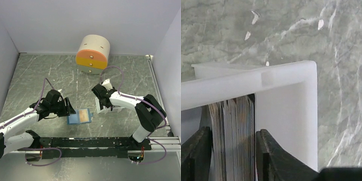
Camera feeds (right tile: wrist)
Query: How far is the spot at pixel <267, 61> from where the picture was taken?
A: 22.3cm
B: 55.6cm
C: 35.2cm
Result: A
Query: am i right that the spot at pixel <304, 26> is further from camera than the spot at pixel <235, 152>
A: Yes
B: No
Result: A
Query: Distance from camera to the spot at pixel <199, 41>: does it exceed 25cm?
A: No
B: Yes
Result: A
Query: Kindly provide the distance between the spot at pixel <199, 41> and the spot at pixel <245, 148>.
A: 4.5cm
B: 8.4cm
C: 29.3cm
D: 15.7cm
Result: B
Query: In this picture, how far from the camera is the spot at pixel <245, 148>?
A: 32.2cm
B: 6.9cm
C: 69.7cm
D: 14.9cm
Result: D
Query: quick q: the spot at pixel <215, 64> farther from cam than the spot at pixel <205, 152>?
A: Yes
B: No
Result: A
